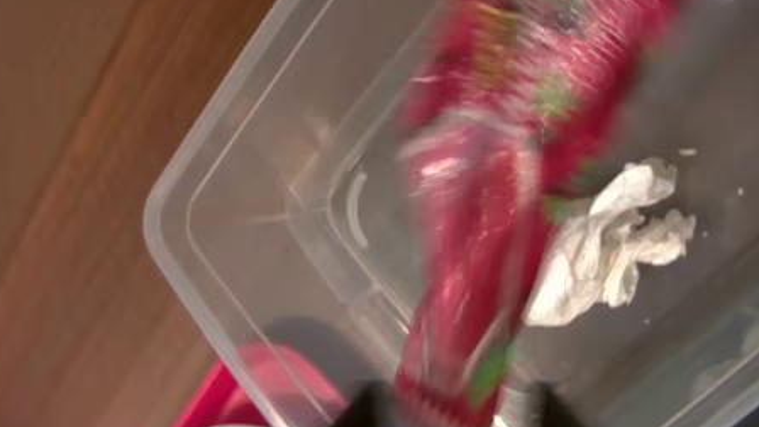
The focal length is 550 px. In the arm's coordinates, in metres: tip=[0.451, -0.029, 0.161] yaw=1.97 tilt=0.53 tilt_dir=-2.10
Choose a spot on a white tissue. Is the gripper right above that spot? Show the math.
White tissue: pixel (607, 239)
Spot straight below the gripper: (569, 288)
Offset right in the image: about 0.014 m
Offset up in the image: about 0.020 m
Image right, in the arm's axes = (cos(yaw), sin(yaw)) = (cos(1.97), sin(1.97)) = (-0.389, 0.921)
Image up, in the arm's axes = (-sin(yaw), cos(yaw)) = (-0.921, -0.389)
Move = offset right * image right + offset up * image up = 0.014 * (-0.389, 0.921) + 0.020 * (-0.921, -0.389) = (-0.024, 0.005) m
Target = tip + move = (0.451, -0.029) + (-0.024, 0.005) = (0.427, -0.024) m
Distance to move = sqrt((-0.024)^2 + 0.005^2) = 0.025 m
Lined up (within 0.02 m)? 0.025 >= 0.02, so no
